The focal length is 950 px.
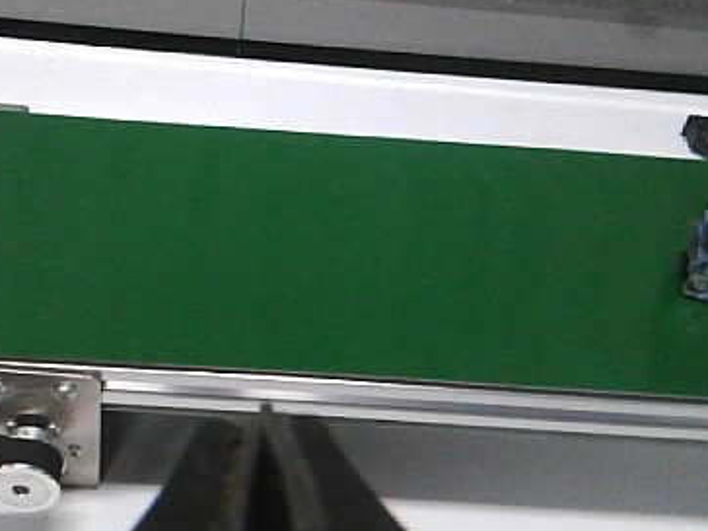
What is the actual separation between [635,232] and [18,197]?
26.5 cm

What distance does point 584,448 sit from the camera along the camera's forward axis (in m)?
0.429

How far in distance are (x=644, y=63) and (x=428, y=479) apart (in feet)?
1.214

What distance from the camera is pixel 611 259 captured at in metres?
0.415

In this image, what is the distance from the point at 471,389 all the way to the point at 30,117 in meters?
0.233

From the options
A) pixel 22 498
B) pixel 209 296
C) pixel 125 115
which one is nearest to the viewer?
pixel 22 498

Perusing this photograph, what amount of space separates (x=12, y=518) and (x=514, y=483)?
204 millimetres

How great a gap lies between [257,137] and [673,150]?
0.961ft

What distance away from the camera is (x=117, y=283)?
0.360 m

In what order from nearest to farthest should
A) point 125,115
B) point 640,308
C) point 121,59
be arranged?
point 640,308 < point 125,115 < point 121,59

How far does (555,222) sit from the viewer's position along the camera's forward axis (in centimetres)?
42.8

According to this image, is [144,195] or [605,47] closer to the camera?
[144,195]

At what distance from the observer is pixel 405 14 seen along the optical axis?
0.612 m

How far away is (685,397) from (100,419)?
213 mm

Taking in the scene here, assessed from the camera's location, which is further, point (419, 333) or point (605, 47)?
point (605, 47)

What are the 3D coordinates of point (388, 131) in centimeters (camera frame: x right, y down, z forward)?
(2.0, -8.2, 58.5)

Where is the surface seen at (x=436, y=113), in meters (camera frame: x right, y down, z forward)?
(0.051, -0.095, 0.607)

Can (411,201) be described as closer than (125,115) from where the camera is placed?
Yes

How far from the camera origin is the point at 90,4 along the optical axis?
23.39 inches

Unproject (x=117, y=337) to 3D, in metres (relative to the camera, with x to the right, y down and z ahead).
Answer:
(-0.086, 0.026, 0.340)

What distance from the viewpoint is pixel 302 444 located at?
0.107m

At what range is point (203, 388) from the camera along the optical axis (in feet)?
1.110

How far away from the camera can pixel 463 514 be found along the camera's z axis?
0.393 metres
